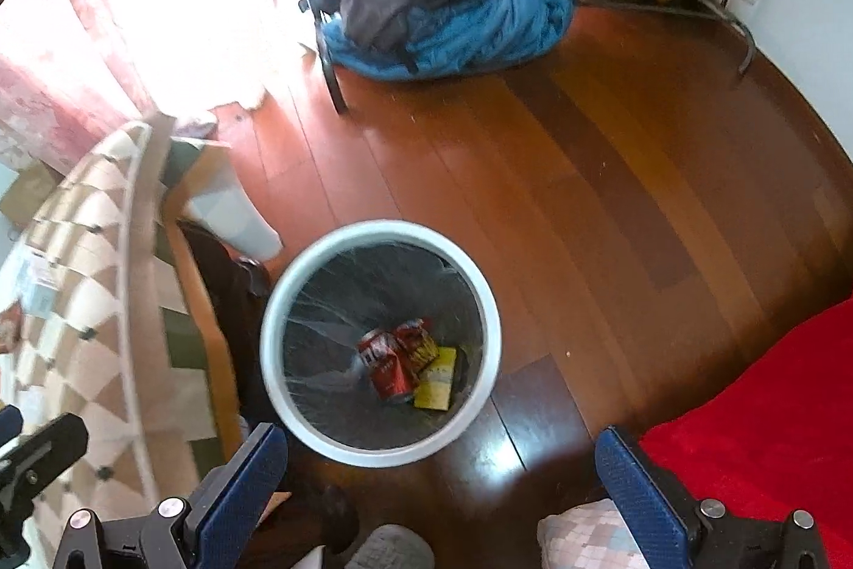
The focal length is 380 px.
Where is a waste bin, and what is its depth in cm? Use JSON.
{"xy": [380, 273], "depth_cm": 46.1}
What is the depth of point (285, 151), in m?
0.786
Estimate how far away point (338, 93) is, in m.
0.735
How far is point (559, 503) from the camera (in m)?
0.557
